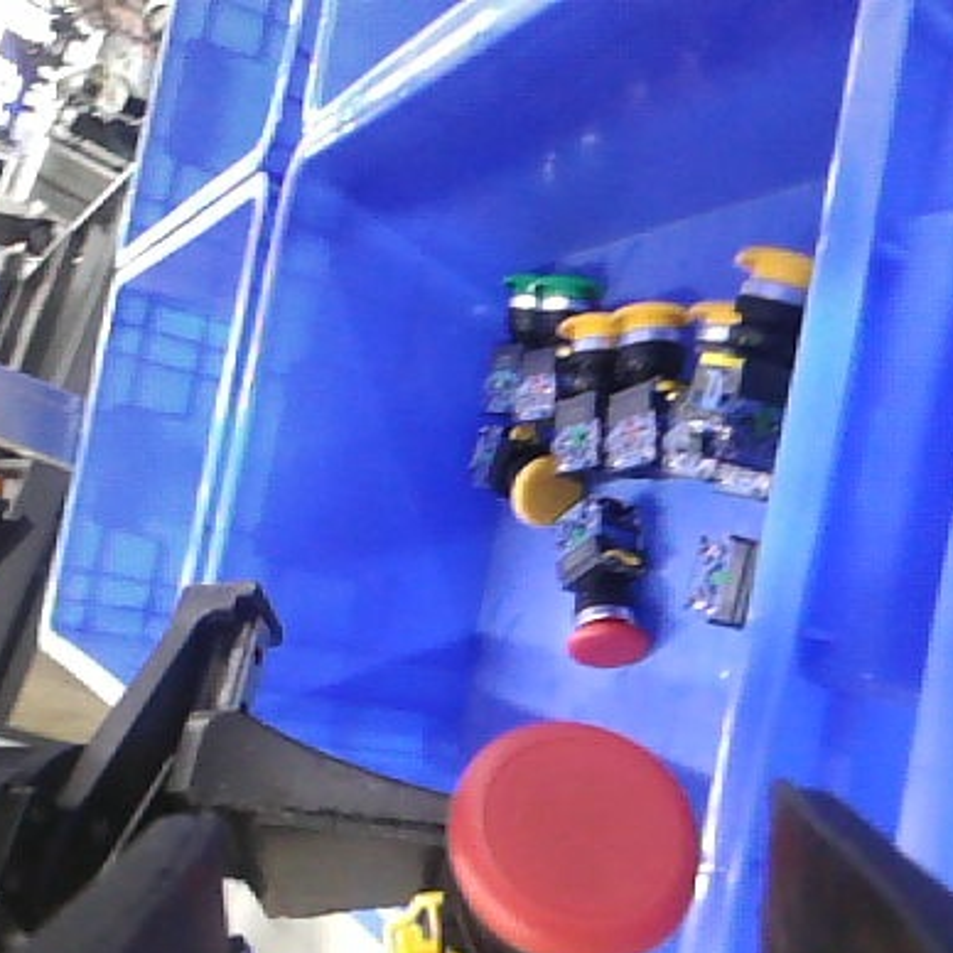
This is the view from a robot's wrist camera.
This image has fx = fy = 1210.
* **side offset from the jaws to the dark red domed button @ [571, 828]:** 1.2 cm to the right
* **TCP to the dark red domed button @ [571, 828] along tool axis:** 5.5 cm
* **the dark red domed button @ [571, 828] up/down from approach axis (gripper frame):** 2.8 cm down
